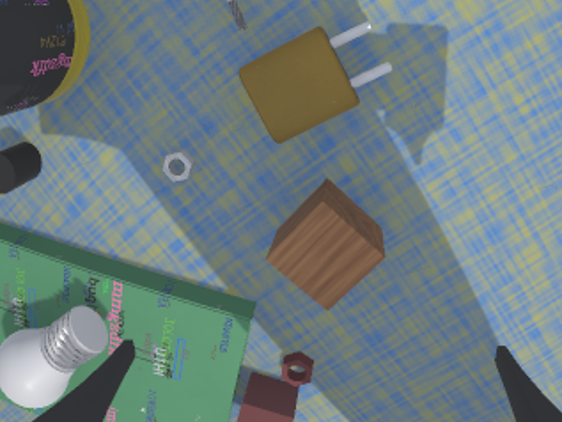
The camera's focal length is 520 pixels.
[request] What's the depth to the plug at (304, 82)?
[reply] 20.4 centimetres.
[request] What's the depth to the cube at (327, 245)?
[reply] 21.0 centimetres.
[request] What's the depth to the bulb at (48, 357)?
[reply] 23.2 centimetres.
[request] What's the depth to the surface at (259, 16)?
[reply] 21.8 centimetres.
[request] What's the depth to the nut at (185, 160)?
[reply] 23.7 centimetres.
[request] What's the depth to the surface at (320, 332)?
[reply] 26.4 centimetres.
